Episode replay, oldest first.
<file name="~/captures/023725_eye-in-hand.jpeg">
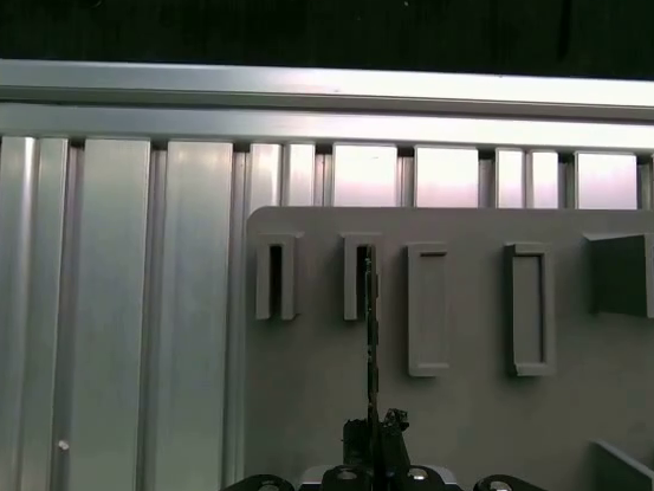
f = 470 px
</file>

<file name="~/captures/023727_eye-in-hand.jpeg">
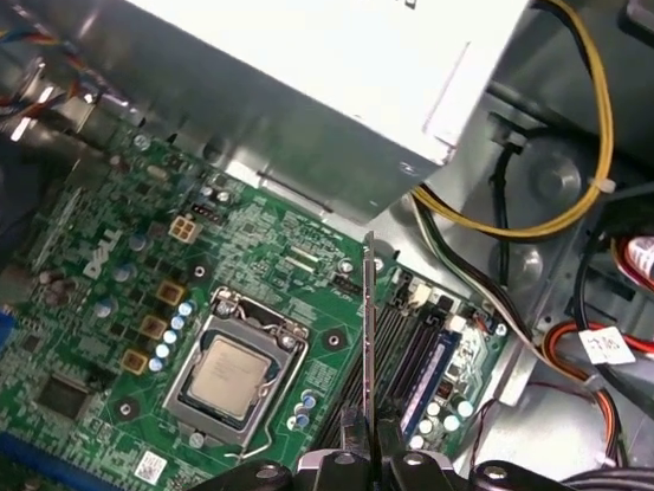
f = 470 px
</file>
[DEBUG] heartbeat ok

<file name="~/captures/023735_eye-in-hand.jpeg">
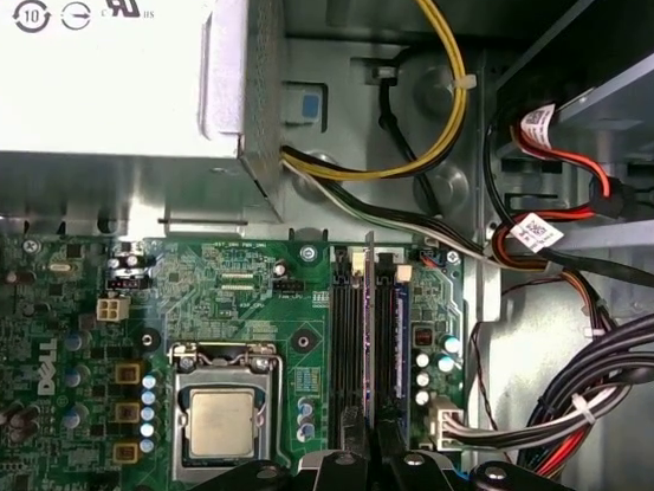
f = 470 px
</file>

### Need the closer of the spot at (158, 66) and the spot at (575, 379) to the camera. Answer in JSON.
{"answer": "spot at (158, 66)"}

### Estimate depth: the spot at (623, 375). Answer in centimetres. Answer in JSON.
{"answer_cm": 17.9}

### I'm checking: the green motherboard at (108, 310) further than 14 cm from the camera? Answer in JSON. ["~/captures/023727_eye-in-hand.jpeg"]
{"answer": true}

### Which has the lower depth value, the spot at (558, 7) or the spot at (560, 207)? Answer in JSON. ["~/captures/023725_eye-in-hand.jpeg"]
{"answer": "spot at (560, 207)"}

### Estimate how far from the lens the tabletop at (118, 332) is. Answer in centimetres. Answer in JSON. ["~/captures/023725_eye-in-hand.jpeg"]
{"answer_cm": 22.1}

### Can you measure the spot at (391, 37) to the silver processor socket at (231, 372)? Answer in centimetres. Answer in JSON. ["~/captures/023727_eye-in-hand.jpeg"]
{"answer_cm": 17.7}

